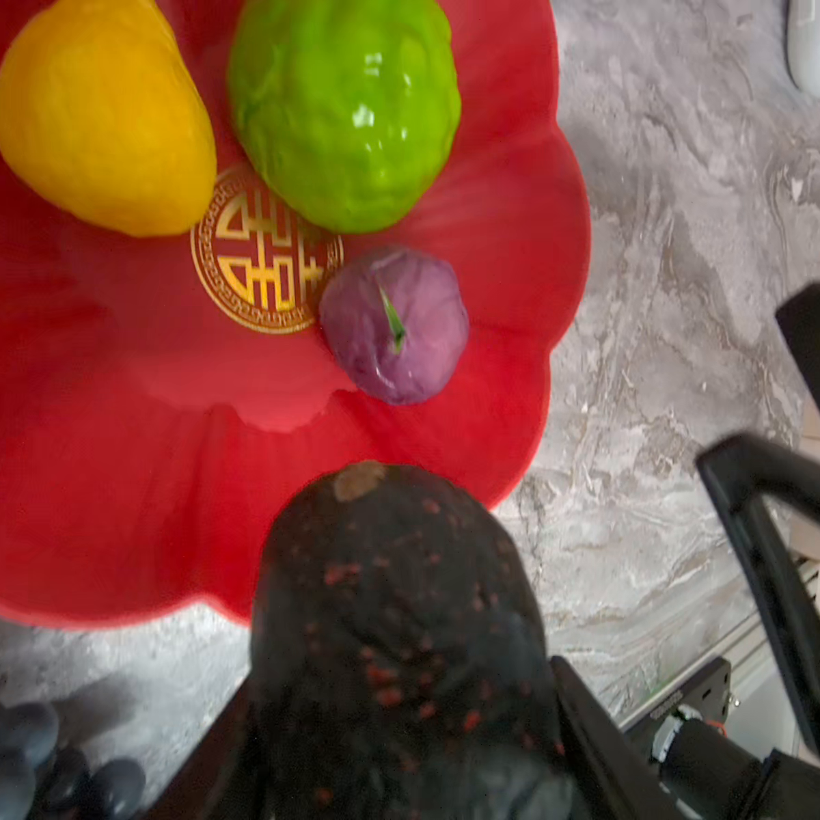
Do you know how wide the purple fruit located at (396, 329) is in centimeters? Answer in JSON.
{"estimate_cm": 5.2}
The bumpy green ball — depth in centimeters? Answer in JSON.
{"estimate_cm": 12.5}
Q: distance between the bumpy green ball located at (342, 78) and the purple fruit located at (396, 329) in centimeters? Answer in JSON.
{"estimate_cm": 6.8}
